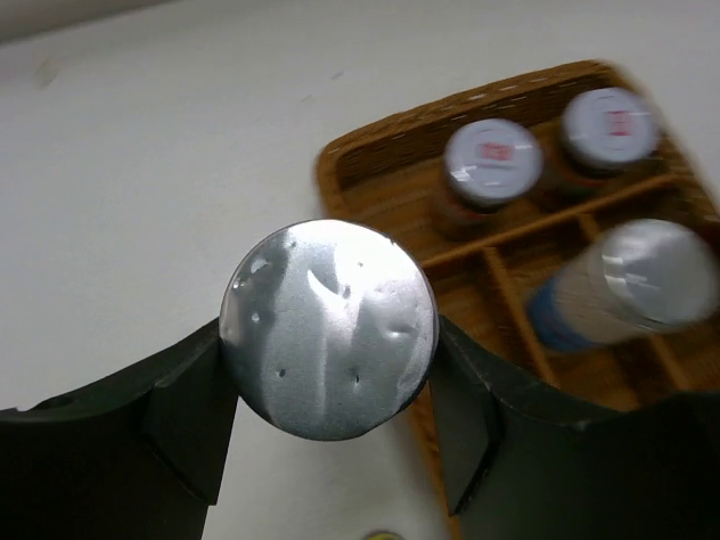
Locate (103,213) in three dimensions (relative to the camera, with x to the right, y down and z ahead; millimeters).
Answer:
(-232, -51, 396)

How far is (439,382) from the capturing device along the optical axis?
0.410 ft

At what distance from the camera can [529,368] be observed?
333mm

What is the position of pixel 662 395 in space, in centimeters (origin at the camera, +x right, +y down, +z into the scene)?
(22.7, 9.4, 33.5)

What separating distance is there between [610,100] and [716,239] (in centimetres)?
12.3

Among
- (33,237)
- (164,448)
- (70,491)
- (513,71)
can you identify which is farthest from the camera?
(513,71)

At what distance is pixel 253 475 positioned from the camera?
338 mm

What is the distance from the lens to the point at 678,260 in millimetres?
237

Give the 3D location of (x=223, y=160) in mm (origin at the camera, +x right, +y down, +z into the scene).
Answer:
(-128, -103, 417)

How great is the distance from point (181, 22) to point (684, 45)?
53.3cm

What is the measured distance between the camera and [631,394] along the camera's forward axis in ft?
1.186

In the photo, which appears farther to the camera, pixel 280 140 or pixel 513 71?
pixel 513 71

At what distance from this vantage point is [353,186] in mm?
406

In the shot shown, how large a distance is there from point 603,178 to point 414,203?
0.495 feet

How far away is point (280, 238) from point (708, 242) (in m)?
0.302

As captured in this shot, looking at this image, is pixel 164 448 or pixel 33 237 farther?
pixel 33 237

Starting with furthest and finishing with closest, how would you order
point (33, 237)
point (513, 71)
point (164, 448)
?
point (513, 71)
point (33, 237)
point (164, 448)

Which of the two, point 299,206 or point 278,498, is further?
point 299,206

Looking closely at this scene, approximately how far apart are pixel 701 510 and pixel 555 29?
554mm

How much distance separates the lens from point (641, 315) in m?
0.231

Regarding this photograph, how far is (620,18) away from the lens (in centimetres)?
48.9

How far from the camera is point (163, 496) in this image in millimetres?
85

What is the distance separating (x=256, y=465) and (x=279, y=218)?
207 mm
